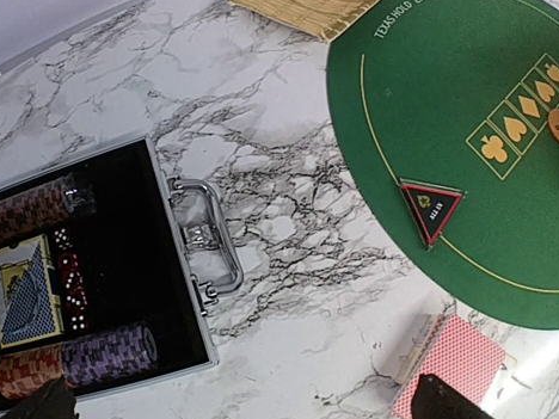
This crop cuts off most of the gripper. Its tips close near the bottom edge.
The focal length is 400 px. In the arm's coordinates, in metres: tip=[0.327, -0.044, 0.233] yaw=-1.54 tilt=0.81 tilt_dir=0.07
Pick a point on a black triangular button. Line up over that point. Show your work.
Black triangular button: pixel (434, 203)
Where the gripper would land: (256, 366)
Gap right in the image ≈ 0.166 m
Gap up in the image ≈ 0.131 m
Image right, in the arm's axes = (cos(yaw), sin(yaw)) = (cos(-1.54), sin(-1.54)) = (0.031, -1.000)
Image up, in the arm's axes = (-sin(yaw), cos(yaw)) = (1.000, 0.031)
Move = gap right * image right + gap up * image up = 0.166 * (0.031, -1.000) + 0.131 * (1.000, 0.031) = (0.136, -0.162) m
Target = tip + move = (0.327, -0.044) + (0.136, -0.162) = (0.463, -0.206) m
Distance to move = sqrt(0.136^2 + (-0.162)^2) = 0.212 m
Lined up before the move (within 0.02 m)? 0.212 >= 0.02, so no
